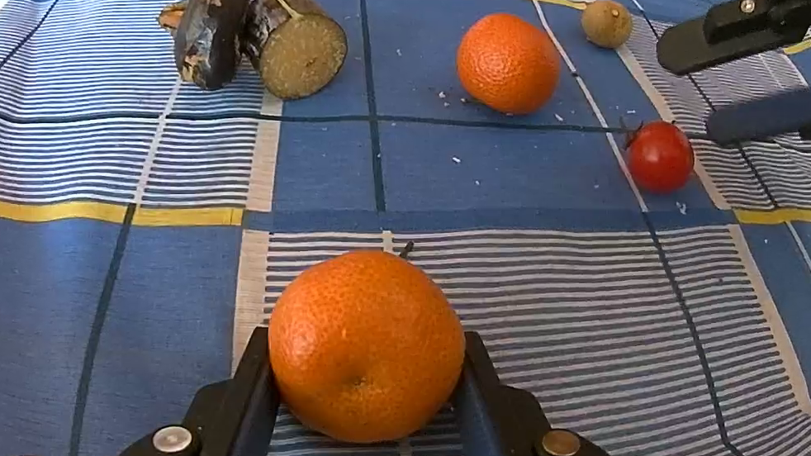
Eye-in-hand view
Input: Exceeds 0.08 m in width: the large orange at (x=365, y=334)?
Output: no
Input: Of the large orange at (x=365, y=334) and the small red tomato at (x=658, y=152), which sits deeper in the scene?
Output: the small red tomato
